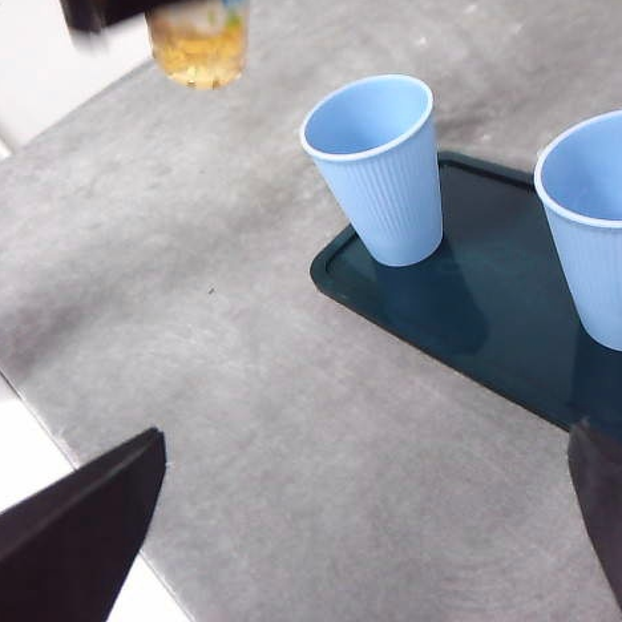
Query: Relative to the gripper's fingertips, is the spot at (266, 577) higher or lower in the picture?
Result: lower
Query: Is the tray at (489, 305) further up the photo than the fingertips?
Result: yes
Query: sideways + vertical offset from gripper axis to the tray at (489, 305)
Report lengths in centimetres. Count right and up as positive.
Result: (7.8, -6.8)
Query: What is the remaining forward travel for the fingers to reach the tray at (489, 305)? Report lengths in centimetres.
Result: 24.9
